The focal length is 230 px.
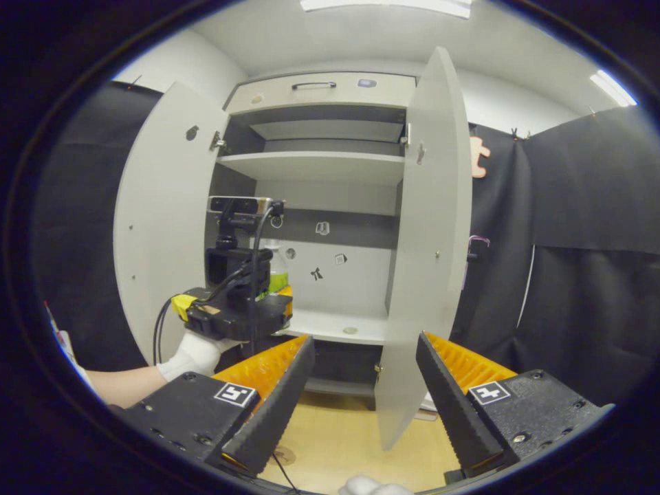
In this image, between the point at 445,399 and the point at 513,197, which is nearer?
the point at 445,399

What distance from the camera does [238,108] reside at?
41.2cm

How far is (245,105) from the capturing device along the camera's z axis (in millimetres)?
410

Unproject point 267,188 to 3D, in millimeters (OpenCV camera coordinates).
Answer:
(-199, -205, 645)

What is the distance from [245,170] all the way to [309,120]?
22.3cm

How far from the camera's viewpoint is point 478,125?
2.349 ft

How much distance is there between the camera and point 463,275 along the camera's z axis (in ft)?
0.51

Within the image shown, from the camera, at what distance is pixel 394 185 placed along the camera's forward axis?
1.842ft

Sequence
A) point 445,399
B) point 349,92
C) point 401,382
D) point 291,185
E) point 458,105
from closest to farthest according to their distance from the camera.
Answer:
point 445,399, point 458,105, point 401,382, point 349,92, point 291,185

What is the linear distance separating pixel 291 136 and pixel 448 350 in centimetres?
72.0

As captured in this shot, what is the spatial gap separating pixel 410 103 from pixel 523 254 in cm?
89.5

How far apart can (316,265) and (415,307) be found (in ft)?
1.35

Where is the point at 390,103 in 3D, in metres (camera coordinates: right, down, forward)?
(0.119, -0.362, 0.372)

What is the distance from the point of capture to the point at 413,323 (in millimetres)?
245

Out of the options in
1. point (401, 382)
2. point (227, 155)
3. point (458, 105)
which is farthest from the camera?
point (227, 155)

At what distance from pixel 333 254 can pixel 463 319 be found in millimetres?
694

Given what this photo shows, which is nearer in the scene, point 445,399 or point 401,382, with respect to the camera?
point 445,399

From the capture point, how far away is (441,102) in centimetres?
17.3

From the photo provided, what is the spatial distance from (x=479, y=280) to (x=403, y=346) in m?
0.73

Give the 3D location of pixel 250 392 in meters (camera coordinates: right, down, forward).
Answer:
(-0.036, 0.067, 0.068)

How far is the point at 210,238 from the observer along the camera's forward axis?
1.603 ft

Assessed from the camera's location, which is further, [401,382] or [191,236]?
[191,236]

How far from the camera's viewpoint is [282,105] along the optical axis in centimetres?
40.7
